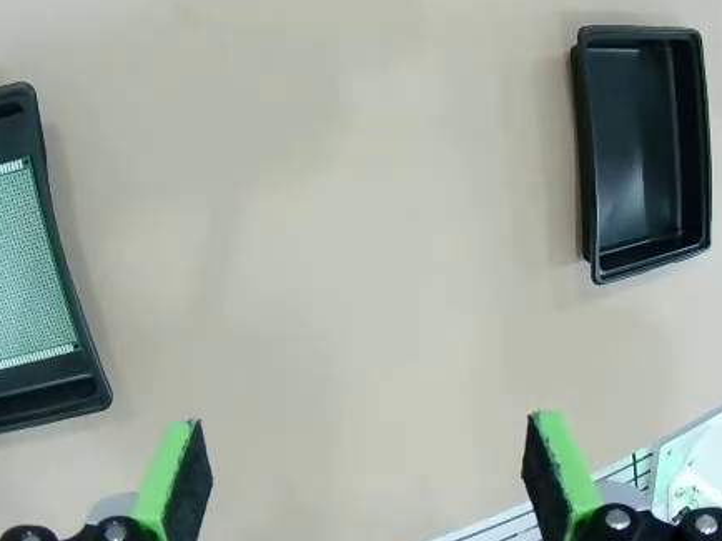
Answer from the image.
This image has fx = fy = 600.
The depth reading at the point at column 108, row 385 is 32.5 cm.
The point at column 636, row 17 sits 42.5 cm from the camera.
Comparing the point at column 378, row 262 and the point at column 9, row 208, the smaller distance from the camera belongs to the point at column 9, row 208.
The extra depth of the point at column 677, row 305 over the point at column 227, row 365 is 12.9 cm.
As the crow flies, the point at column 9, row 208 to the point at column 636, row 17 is 47.9 cm.
